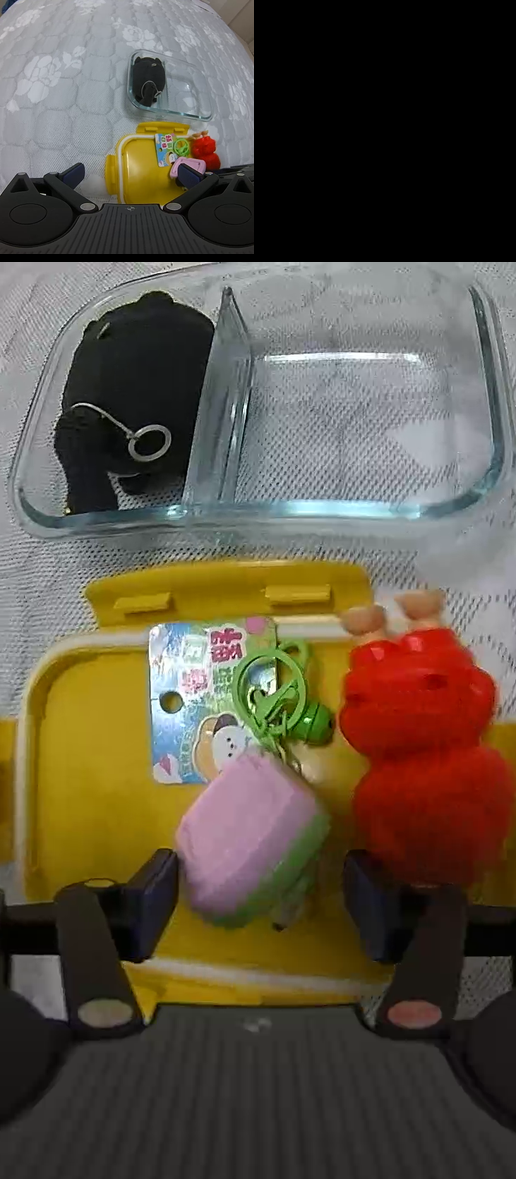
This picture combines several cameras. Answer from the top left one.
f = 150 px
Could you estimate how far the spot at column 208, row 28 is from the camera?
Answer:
55.1 centimeters
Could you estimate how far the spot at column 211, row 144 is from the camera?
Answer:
23.8 centimeters
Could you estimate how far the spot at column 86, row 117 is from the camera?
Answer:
25.4 centimeters
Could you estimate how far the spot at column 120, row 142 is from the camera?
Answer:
24.7 centimeters
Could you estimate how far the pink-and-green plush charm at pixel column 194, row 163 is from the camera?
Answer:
21.0 centimeters
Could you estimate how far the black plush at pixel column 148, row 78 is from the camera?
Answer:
24.1 centimeters
